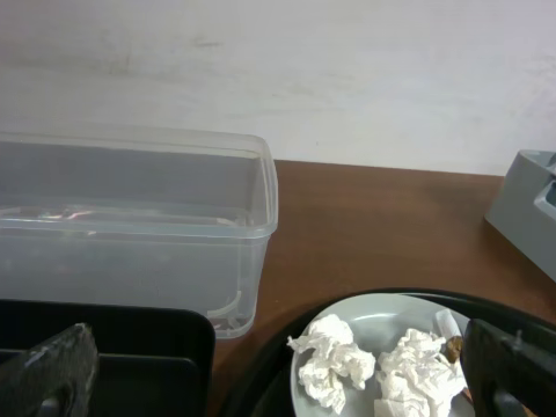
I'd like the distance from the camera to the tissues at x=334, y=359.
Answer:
The tissues at x=334, y=359 sits about 10.6 inches away.
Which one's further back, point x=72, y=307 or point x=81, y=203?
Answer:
Point x=81, y=203, by depth.
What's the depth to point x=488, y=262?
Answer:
Point x=488, y=262 sits about 17.4 inches away.
